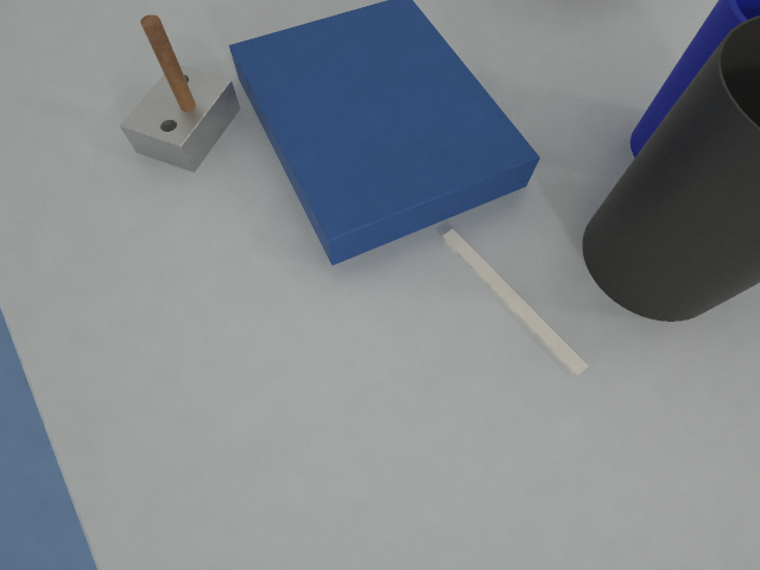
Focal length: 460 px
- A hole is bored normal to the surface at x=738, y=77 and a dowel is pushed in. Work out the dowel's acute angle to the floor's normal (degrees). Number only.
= 90
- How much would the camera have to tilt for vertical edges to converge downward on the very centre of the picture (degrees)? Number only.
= 26
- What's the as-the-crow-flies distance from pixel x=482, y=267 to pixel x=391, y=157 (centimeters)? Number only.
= 8.4
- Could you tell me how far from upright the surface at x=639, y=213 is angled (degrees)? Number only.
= 1
